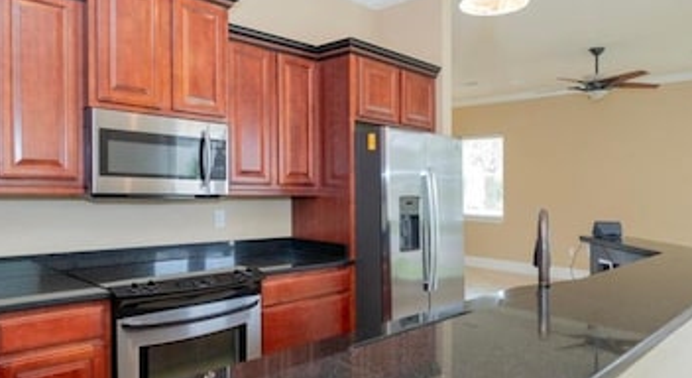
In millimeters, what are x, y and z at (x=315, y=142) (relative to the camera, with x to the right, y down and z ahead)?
(-207, -303, 3462)

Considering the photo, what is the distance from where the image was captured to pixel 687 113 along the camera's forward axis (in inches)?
262

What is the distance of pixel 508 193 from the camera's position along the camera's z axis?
27.1 ft

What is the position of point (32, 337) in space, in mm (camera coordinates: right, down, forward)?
(-1188, 563, 1935)

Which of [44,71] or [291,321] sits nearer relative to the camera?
[44,71]

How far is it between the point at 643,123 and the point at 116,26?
22.2 feet

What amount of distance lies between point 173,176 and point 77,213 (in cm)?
56

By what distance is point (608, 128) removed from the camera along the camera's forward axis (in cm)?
730

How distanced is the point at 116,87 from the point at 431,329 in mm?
1977

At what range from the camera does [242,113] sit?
3.14m

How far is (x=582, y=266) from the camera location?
7.54 meters

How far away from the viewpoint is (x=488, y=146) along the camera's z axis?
864cm

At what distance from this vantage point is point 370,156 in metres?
3.27

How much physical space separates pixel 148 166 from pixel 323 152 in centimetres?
124

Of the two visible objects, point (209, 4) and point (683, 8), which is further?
point (683, 8)

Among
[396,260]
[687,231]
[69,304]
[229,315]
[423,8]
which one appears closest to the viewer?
[69,304]

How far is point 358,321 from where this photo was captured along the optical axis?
3.27m

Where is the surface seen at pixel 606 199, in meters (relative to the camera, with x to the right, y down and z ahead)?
(3.60, 0.16, 7.31)

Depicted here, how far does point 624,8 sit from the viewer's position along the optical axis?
450cm

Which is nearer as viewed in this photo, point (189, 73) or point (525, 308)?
point (525, 308)

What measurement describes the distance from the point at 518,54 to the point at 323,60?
3.19 m

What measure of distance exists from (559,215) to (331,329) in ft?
18.5

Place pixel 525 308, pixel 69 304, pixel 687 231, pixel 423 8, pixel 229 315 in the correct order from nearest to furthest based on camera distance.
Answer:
pixel 525 308 → pixel 69 304 → pixel 229 315 → pixel 423 8 → pixel 687 231
